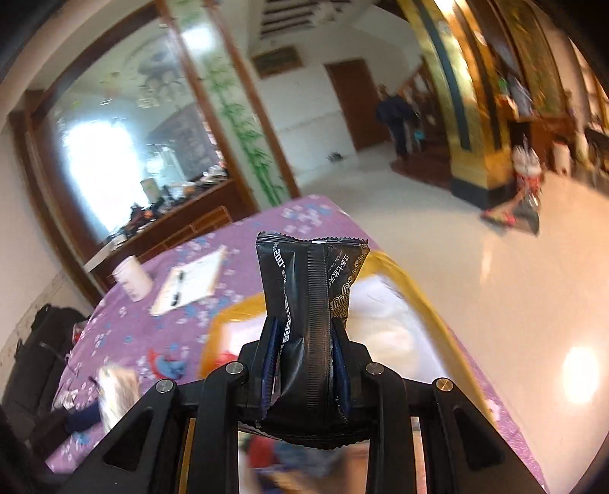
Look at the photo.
In terms of distance to the camera, between the surface at x=418, y=77 and the surface at x=263, y=209 the larger belongs to the surface at x=418, y=77.
Between the surface at x=413, y=277 and the surface at x=357, y=159, the one that comes first in depth is the surface at x=413, y=277.
The camera sees the surface at x=339, y=268 at a depth of 0.4 feet.
Between the surface at x=413, y=277 and the surface at x=357, y=159, the distance is 10.7 feet.
Relative to the camera, the surface at x=373, y=124 sits at a depth of 13.7 feet.
Between the surface at x=263, y=209 and the surface at x=418, y=77, the distance is 10.0 feet.
